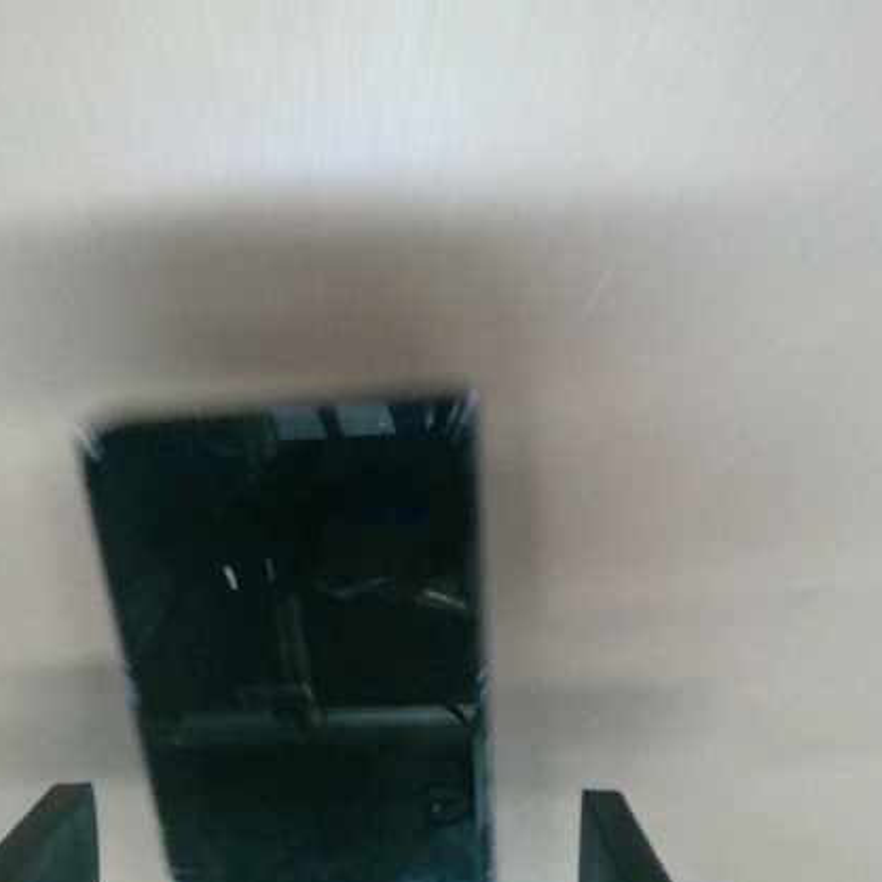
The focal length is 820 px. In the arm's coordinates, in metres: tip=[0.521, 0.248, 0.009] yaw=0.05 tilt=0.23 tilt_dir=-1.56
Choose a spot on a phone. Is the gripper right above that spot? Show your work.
Phone: pixel (292, 701)
Spot straight below the gripper: (347, 808)
Gap right in the image ≈ -0.009 m
Gap up in the image ≈ 0.027 m
Image right, in the arm's axes = (cos(yaw), sin(yaw)) = (cos(0.05), sin(0.05)) = (0.999, 0.050)
Image up, in the arm's axes = (-sin(yaw), cos(yaw)) = (-0.050, 0.999)
Move = gap right * image right + gap up * image up = -0.009 * (0.999, 0.050) + 0.027 * (-0.050, 0.999) = (-0.010, 0.027) m
Goal = tip + move = (0.521, 0.248) + (-0.010, 0.027) = (0.511, 0.275) m
Distance to move = sqrt((-0.010)^2 + 0.027^2) = 0.029 m
Lined up (within 0.02 m)? 0.029 >= 0.02, so no
